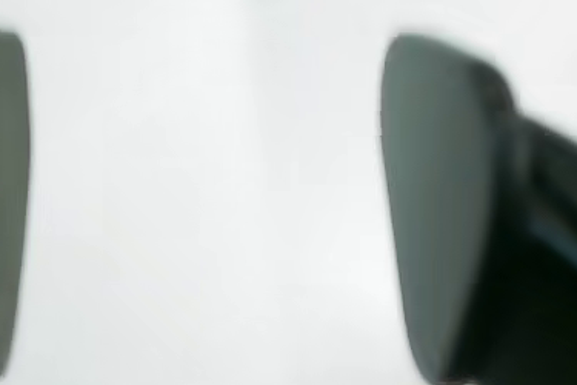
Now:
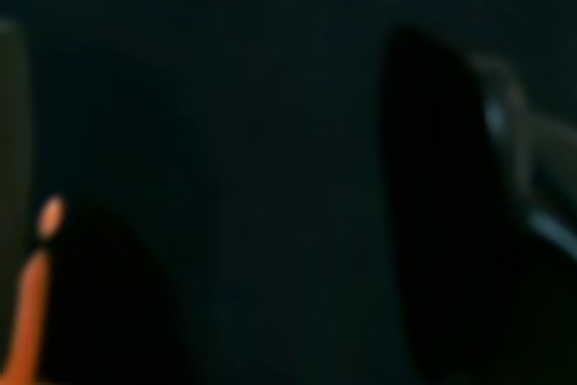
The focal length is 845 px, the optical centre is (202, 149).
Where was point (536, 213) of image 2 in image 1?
on the gripper
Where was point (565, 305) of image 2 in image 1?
on the gripper
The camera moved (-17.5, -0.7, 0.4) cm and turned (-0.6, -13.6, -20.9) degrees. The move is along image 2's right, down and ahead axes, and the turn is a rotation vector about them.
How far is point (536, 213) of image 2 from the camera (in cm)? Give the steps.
Same point in image 1: it moves with the camera, so can't triangulate
Estimated depth ≈ 8.1 cm
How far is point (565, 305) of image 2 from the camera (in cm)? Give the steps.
Same point in image 1: it moves with the camera, so can't triangulate
Estimated depth ≈ 7.8 cm
